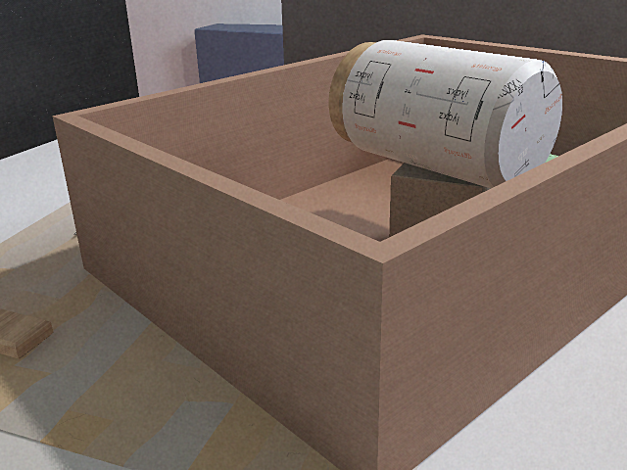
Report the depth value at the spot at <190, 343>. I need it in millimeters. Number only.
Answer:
387
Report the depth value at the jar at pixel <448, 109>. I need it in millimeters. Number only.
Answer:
414
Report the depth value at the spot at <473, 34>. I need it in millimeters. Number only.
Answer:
1044
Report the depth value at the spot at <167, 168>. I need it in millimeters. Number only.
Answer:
339
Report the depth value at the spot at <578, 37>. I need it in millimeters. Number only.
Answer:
973
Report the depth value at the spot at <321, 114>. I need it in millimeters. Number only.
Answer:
597
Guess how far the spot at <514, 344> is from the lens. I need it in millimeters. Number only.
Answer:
341
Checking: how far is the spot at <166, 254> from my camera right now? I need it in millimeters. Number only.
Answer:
373
